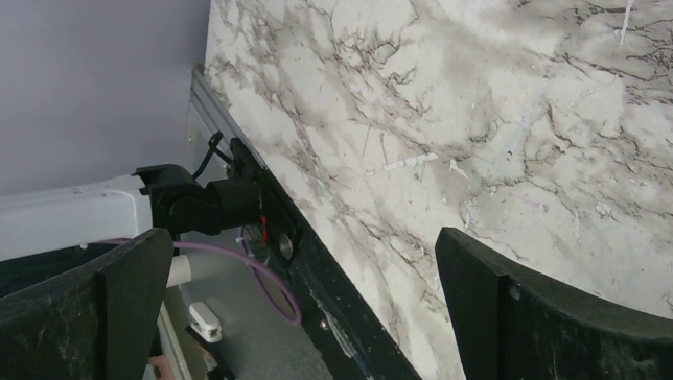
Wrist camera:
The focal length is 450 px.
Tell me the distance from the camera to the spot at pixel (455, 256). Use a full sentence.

The distance between the lens and the spot at pixel (455, 256) is 13.2 centimeters.

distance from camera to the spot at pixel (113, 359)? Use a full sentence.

The distance between the lens and the spot at pixel (113, 359) is 10.5 centimeters.

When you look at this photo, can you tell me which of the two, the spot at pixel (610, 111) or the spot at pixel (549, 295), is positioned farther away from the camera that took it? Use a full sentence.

In terms of distance to the camera, between the spot at pixel (610, 111) and the spot at pixel (549, 295) the larger belongs to the spot at pixel (610, 111).

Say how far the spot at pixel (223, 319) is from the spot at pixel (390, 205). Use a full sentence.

The Euclidean distance from the spot at pixel (223, 319) to the spot at pixel (390, 205) measures 55.2 centimeters.

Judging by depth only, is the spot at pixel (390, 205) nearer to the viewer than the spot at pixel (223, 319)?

Yes.

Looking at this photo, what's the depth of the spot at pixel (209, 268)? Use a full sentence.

The picture puts the spot at pixel (209, 268) at a depth of 83.8 centimeters.

